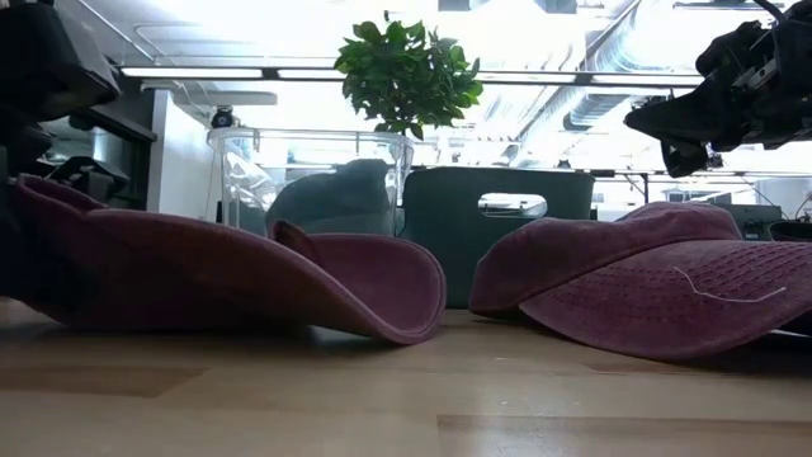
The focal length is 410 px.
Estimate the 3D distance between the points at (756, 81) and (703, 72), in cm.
10.6
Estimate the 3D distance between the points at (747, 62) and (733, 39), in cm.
2.7
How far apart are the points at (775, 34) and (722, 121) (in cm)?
7.2
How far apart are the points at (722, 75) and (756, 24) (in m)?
0.049
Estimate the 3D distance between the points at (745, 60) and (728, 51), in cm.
1.8
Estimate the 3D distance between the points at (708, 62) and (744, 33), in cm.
4.4
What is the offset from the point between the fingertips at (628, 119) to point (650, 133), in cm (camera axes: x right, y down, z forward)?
2.2, 1.4, 0.0
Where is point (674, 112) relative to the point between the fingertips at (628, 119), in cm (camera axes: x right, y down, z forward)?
3.4, -0.3, -1.8
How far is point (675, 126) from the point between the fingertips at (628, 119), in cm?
4.1
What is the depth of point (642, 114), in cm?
40.5
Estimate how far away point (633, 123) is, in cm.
40.7
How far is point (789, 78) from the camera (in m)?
0.309
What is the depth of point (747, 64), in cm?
38.7
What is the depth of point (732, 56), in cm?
39.5
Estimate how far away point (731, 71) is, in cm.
40.3
